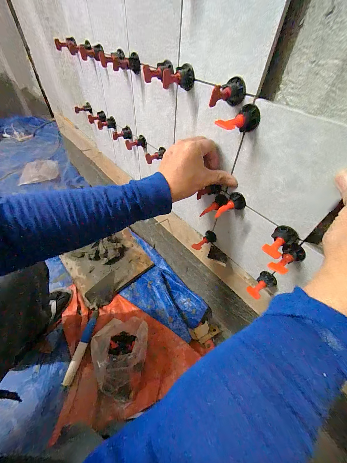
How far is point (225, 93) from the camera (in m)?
0.226
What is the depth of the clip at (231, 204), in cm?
32.4
